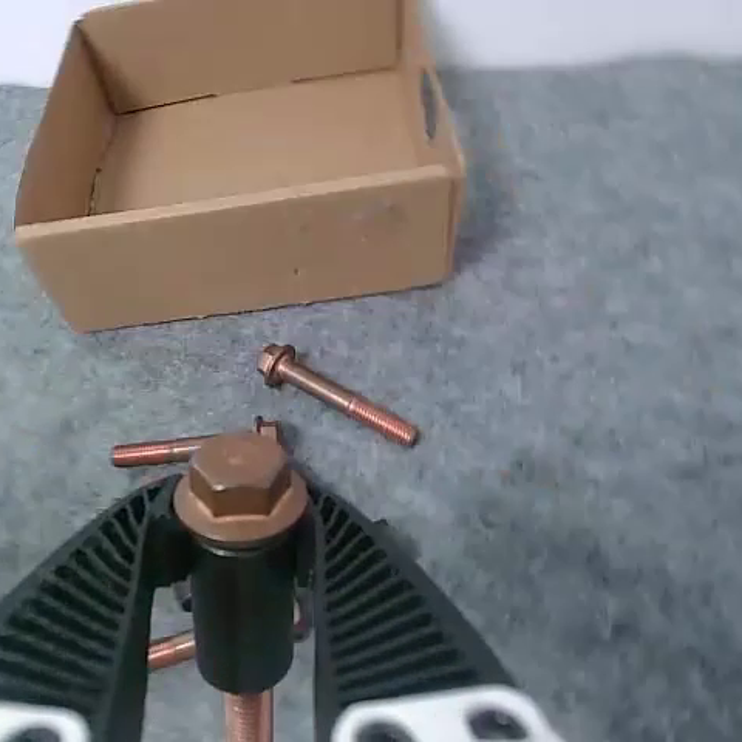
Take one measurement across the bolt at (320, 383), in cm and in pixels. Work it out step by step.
Real size ≈ 7.1 cm
Edge pixels: (260, 356), (411, 424)
Size in the image = √((411 − 260)² + (424 − 356)²) = 166 px
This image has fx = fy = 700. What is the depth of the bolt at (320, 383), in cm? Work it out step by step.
Distance from the camera = focal length × real size ÷ size in the image = 700 × 7.1 ÷ 166 = 29.9 cm
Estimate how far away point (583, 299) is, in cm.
31.1
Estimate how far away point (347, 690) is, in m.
0.08
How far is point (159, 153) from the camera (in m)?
0.42
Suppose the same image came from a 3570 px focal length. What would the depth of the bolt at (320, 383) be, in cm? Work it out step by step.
Distance from the camera = focal length × real size ÷ size in the image = 3570 × 7.1 ÷ 166 = 152.7 cm
